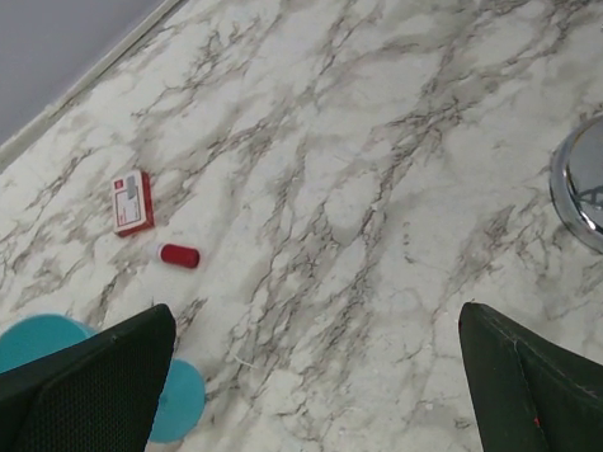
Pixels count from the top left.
Input: depth of the small red card
Use inches.
Output: ~21 inches
Input: Determine whether the small red card is wider than 1 inch.
Output: yes
Input: For this image, determine the depth of the red cap. Use inches.
Output: ~19 inches
